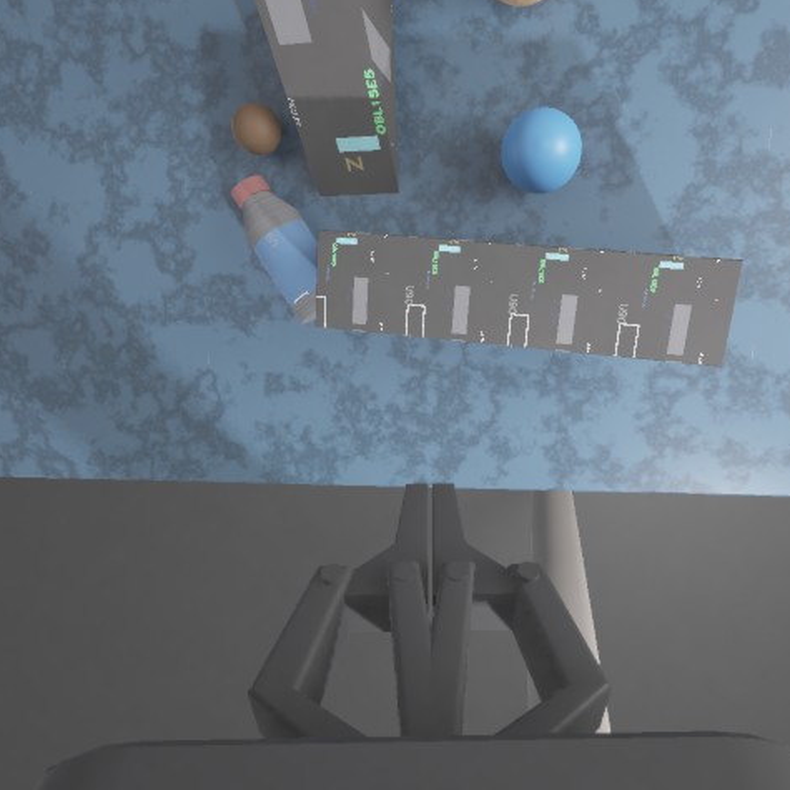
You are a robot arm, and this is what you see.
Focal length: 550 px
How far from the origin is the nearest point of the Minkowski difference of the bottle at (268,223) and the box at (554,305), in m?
About 0.016 m
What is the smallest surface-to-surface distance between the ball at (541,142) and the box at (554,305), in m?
About 0.042 m
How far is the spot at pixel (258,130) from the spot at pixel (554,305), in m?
About 0.288 m
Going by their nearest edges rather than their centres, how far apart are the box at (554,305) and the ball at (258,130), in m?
About 0.111 m
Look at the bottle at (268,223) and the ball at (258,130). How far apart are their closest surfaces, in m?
About 0.018 m
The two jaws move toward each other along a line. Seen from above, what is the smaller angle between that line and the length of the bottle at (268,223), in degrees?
About 57 deg
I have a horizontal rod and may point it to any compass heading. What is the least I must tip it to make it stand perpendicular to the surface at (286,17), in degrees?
About 50 deg
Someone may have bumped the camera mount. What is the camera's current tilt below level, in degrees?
About 71 deg
